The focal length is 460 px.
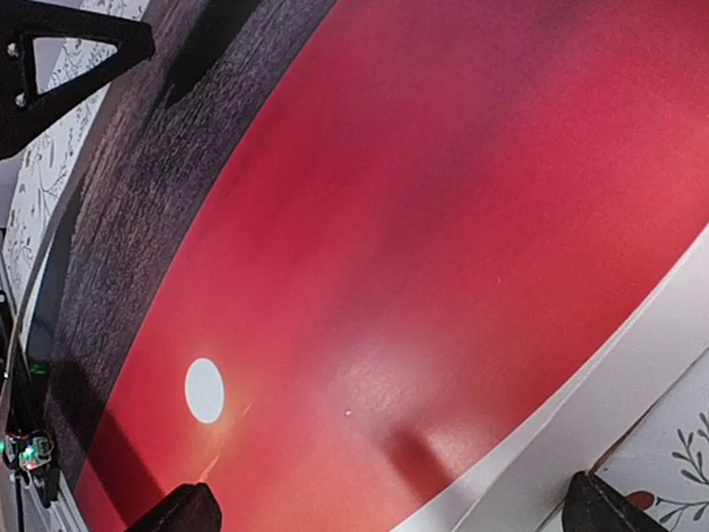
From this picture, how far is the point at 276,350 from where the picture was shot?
5.65 inches

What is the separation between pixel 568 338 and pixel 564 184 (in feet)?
0.113

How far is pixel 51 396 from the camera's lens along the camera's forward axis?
0.276m

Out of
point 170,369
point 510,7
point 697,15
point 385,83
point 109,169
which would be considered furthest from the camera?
point 109,169

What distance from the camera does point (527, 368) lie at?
9.9 cm

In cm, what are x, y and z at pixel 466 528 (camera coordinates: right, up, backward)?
(2.8, -6.7, -10.2)

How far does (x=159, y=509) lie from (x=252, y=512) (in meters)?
0.078

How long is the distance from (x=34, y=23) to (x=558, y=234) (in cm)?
19.5

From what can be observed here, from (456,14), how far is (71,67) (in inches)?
13.07

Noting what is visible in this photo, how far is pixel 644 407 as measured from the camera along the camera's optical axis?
0.083 m

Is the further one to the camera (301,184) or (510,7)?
(301,184)

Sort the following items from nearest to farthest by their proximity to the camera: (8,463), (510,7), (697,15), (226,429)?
(697,15)
(510,7)
(226,429)
(8,463)

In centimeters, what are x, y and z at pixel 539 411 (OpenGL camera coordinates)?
(4.2, -3.3, -9.6)

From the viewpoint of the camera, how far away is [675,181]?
0.267 ft

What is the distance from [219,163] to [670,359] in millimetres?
156

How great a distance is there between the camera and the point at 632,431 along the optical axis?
8.4 centimetres

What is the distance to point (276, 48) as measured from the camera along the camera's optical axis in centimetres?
15.4

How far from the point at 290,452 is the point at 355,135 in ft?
0.325

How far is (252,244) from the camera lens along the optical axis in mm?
153

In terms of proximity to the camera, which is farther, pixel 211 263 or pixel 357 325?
pixel 211 263

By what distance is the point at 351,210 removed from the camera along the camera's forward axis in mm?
130

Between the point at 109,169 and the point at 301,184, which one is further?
the point at 109,169

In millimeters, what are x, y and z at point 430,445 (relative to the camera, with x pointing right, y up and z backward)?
(19, -46, -111)
